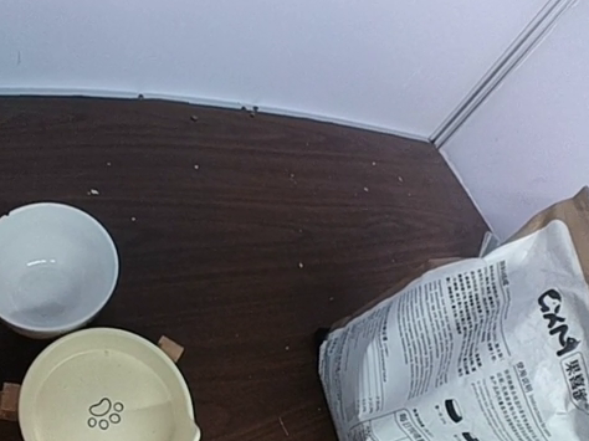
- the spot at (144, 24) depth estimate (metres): 0.49
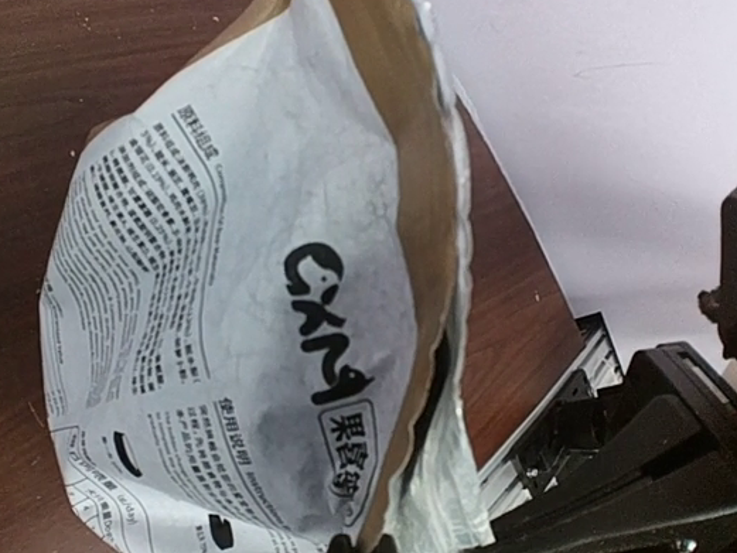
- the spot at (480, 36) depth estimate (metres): 0.65
